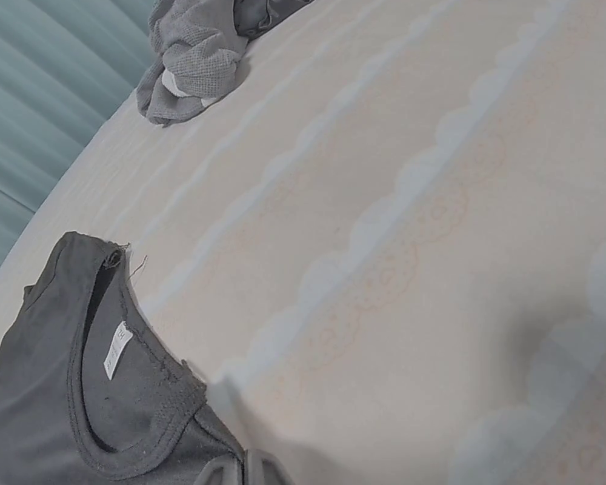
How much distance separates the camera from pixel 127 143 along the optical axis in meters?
0.452

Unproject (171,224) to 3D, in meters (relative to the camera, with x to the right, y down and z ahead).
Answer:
(-0.089, -0.014, 0.204)

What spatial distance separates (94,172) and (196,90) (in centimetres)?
34.7

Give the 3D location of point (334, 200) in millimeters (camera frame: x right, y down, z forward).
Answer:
(14, -18, 139)

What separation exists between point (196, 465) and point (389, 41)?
0.256 metres

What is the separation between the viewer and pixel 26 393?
0.175m

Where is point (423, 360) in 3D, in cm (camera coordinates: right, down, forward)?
(3.5, 3.2, 8.4)

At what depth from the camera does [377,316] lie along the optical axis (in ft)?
0.324

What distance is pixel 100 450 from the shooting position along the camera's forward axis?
10.6 cm

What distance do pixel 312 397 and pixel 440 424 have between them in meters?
0.039

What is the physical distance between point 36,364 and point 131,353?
147 mm

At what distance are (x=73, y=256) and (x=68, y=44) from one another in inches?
53.56

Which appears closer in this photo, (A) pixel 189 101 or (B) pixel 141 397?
(B) pixel 141 397

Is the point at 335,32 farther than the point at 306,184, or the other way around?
the point at 335,32

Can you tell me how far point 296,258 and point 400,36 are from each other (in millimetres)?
172

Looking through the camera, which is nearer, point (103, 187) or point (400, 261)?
point (400, 261)

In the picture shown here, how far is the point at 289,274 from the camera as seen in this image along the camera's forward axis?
12.7 centimetres

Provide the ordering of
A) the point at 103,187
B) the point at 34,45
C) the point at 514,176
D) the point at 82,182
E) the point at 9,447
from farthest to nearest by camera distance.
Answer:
the point at 34,45, the point at 82,182, the point at 103,187, the point at 9,447, the point at 514,176

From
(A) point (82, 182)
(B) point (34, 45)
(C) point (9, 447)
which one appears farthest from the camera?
(B) point (34, 45)

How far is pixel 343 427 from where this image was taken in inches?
3.25

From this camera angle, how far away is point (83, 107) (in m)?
1.140

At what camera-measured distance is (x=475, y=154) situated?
11.5 centimetres

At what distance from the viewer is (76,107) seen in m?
1.120
